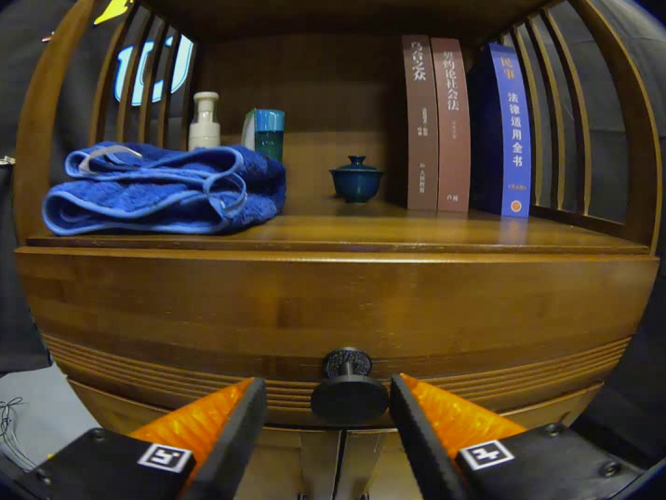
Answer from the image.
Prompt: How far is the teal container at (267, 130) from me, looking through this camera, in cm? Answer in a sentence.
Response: Relative to the camera, the teal container at (267, 130) sits at a depth of 34.5 centimeters.

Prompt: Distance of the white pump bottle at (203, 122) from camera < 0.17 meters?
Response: No.

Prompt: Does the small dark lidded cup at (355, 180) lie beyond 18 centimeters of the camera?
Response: Yes.

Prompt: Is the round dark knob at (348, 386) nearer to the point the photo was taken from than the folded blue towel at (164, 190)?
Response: Yes.

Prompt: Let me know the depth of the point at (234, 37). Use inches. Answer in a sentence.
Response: The camera is separated from the point at (234, 37) by 15.8 inches.

